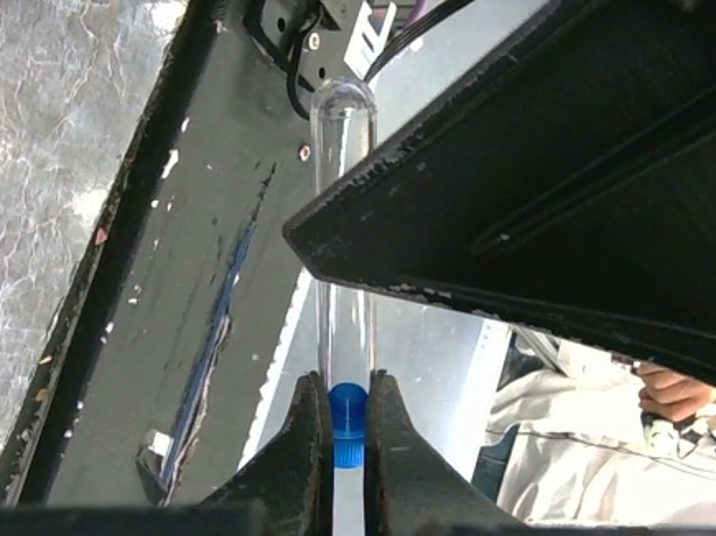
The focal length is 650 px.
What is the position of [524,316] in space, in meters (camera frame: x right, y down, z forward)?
(0.027, 0.008, 0.106)

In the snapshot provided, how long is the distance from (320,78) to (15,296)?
187 millimetres

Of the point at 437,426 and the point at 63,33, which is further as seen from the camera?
the point at 437,426

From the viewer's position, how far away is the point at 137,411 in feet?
0.904

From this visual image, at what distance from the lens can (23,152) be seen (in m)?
0.216

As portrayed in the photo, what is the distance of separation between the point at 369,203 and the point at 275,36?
0.218m

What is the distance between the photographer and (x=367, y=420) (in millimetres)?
110

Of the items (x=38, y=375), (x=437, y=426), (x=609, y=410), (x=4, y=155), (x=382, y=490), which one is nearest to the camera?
(x=382, y=490)

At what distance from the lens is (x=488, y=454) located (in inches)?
37.90

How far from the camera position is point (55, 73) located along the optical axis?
8.69 inches

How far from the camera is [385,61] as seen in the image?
0.400 metres

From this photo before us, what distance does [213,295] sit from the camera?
1.003ft

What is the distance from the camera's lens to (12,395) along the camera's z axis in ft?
0.740

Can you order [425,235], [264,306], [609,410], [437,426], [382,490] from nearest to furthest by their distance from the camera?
[382,490]
[425,235]
[264,306]
[437,426]
[609,410]

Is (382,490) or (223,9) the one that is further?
(223,9)

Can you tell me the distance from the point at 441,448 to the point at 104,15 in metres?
0.500

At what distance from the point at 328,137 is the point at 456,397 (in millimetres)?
538

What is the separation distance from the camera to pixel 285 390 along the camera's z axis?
37.4 cm

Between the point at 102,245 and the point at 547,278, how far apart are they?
19.9 centimetres

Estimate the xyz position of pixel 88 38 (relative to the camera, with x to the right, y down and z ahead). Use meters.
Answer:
(-0.095, -0.080, 0.229)

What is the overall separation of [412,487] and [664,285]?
0.049m

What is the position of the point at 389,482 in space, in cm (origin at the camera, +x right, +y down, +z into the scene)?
(0.4, 2.8, 8.2)

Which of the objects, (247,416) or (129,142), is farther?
(247,416)
